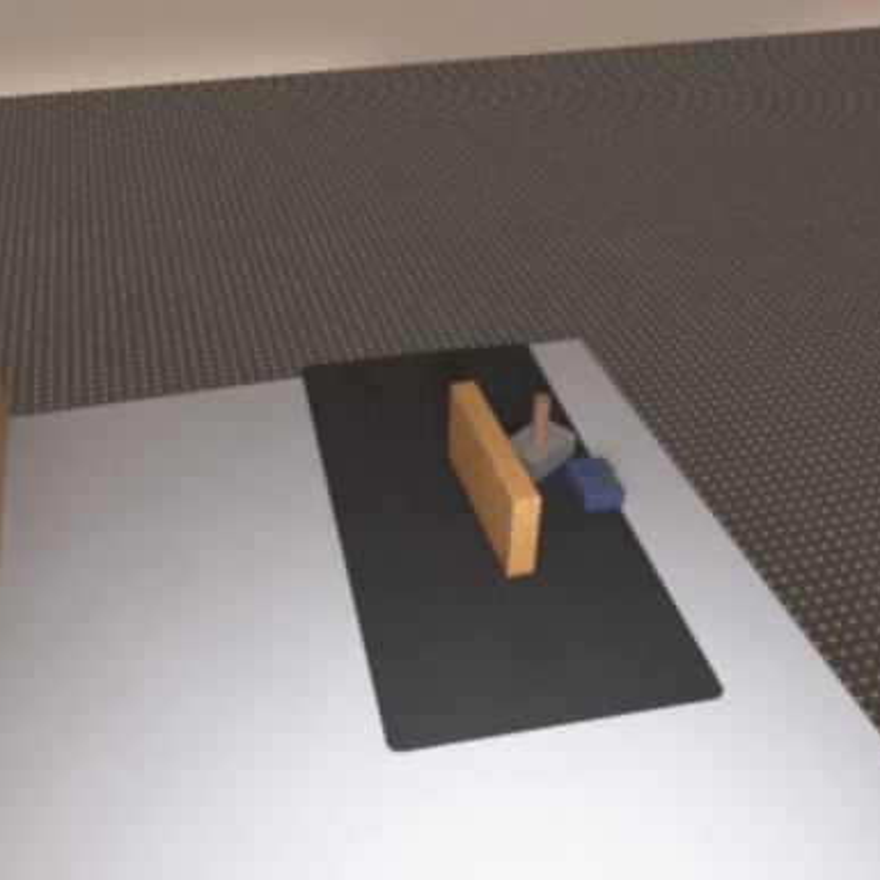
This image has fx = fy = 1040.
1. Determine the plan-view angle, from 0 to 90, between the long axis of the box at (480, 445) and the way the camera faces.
17°.
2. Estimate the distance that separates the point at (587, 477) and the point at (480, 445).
5.9 in.
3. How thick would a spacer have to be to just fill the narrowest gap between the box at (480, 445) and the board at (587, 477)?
3.5 in.
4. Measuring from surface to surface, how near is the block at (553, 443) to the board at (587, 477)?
0.6 in.
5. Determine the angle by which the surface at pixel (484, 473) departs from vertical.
1°.
